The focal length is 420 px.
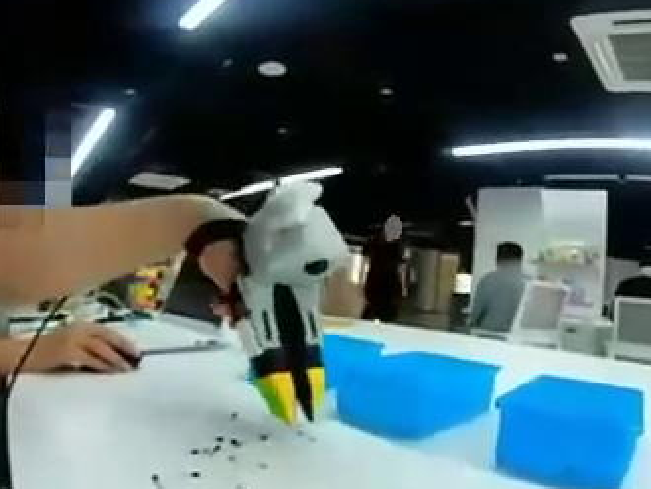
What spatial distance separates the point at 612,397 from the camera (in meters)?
0.336

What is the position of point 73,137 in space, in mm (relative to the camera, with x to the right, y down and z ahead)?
(-3114, -1500, 4397)

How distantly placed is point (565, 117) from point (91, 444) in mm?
3806

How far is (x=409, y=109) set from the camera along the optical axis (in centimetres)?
368.0

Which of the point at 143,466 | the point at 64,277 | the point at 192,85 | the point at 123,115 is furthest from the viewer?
the point at 123,115

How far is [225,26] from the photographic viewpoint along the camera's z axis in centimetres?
274.1

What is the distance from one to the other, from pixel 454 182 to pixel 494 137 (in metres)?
1.091

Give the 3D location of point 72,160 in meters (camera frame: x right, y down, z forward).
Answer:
(-3.428, -1.320, 4.847)

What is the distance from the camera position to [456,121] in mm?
3689

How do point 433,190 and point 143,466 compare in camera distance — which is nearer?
point 143,466

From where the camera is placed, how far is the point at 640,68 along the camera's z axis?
1897 mm

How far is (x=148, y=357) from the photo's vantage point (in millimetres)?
637

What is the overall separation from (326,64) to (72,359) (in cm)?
314.3

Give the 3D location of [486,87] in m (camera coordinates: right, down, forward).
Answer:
(1.223, -1.329, 3.037)

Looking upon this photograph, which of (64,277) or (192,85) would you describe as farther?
(192,85)

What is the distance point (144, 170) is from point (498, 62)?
4.562 meters

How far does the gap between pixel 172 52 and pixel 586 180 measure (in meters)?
4.538

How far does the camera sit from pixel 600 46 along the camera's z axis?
74.00 inches

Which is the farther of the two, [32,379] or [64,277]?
[32,379]

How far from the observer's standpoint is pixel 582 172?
4211 mm

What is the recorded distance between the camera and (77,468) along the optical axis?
230mm

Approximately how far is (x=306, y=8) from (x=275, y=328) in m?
2.735

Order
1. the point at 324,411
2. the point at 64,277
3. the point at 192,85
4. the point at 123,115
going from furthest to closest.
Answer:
1. the point at 123,115
2. the point at 192,85
3. the point at 324,411
4. the point at 64,277
